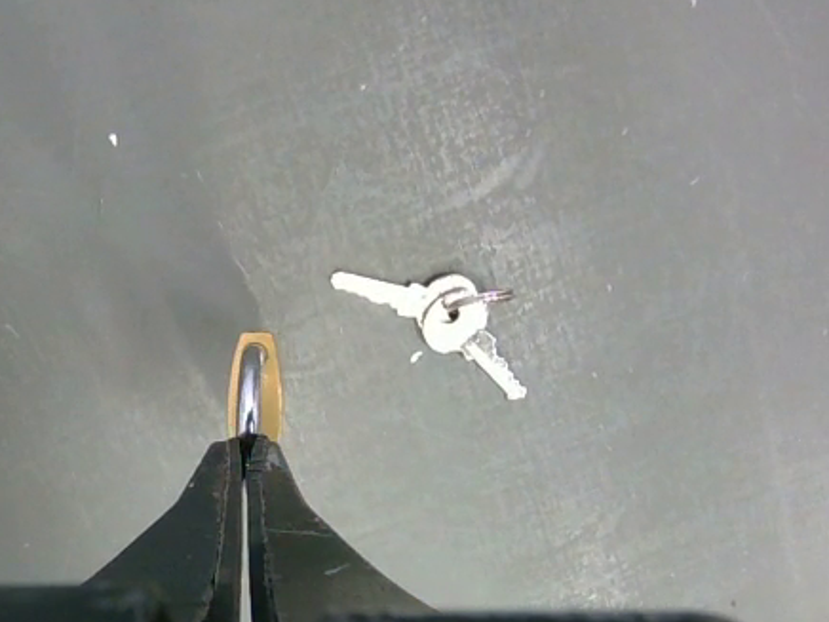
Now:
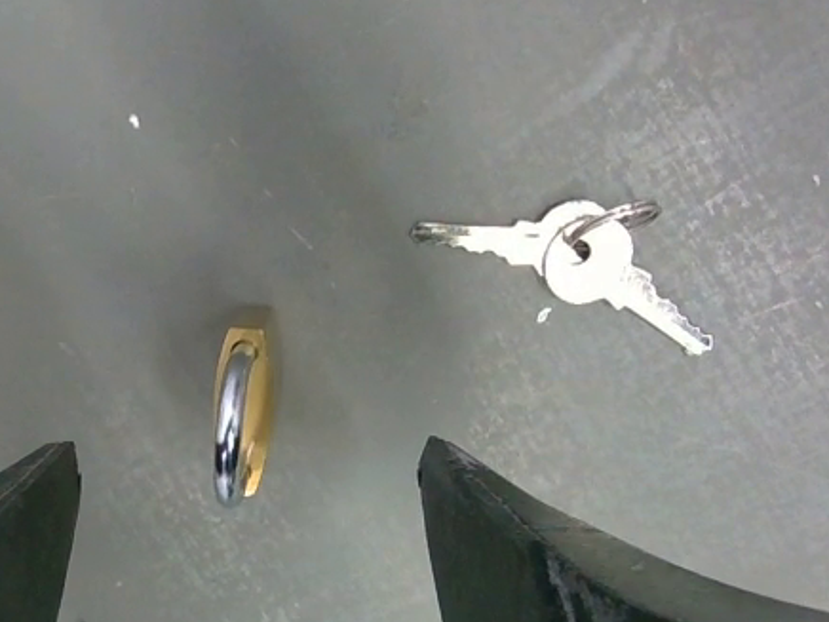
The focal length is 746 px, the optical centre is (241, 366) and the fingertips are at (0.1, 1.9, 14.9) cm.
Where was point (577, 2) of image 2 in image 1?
[482, 125]
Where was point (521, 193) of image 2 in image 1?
[417, 260]
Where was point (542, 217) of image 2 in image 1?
[429, 283]
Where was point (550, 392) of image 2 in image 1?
[409, 416]
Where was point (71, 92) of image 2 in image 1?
[57, 101]
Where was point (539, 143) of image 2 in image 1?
[436, 225]
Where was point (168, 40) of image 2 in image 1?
[156, 76]
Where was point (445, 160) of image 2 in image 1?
[367, 225]
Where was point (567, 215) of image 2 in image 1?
[447, 285]
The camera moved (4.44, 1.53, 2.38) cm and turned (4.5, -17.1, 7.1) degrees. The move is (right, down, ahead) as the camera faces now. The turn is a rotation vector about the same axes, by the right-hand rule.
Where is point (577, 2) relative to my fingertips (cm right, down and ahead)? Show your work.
In image 1: (482, 125)
Lens distortion: small
With the camera's turn undone = (482, 125) rotated by (-4.5, 17.1, -7.1) degrees = (717, 111)
Parallax in x = 717 - 577 = 140 px
Pixels from centre = 717 - 241 = 476 px
Depth = (focal length × move right - pixels from centre × move ahead) / parallax = (746 × 4.44 - 476 × 2.38) / 140 = (3312.24 - 1132.88) / 140 = 2179.36 / 140 = 15.6 cm
Right of the camera = (x - centre x) × depth / focal length = (577 - 241) × 15.6 / 746 = 7.0 cm
Down from the camera = (y - centre y) × depth / focal length = (2 - 366) × 15.6 / 746 = -7.6 cm
From the fingertips = (right, down, depth) - fingertips = (7.0, -7.6, 15.6) - (0.1, 1.9, 14.9) = (6.9, -9.5, 0.7) cm
Between the fingers? no
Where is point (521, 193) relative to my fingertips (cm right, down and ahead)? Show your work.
In image 1: (417, 260)
Lens distortion: small
With the camera's turn undone = (417, 260) rotated by (-4.5, 17.1, -7.1) degrees = (661, 272)
Parallax in x = 661 - 521 = 140 px
Pixels from centre = 661 - 241 = 420 px
Depth = (focal length × move right - pixels from centre × move ahead) / parallax = (746 × 4.44 - 420 × 2.38) / 140 = (3312.24 - 999.6) / 140 = 2312.64 / 140 = 16.5 cm
Right of the camera = (x - centre x) × depth / focal length = (521 - 241) × 16.5 / 746 = 6.2 cm
Down from the camera = (y - centre y) × depth / focal length = (193 - 366) × 16.5 / 746 = -3.8 cm
From the fingertips = (right, down, depth) - fingertips = (6.2, -3.8, 16.5) - (0.1, 1.9, 14.9) = (6.1, -5.7, 1.6) cm
Between the fingers? no
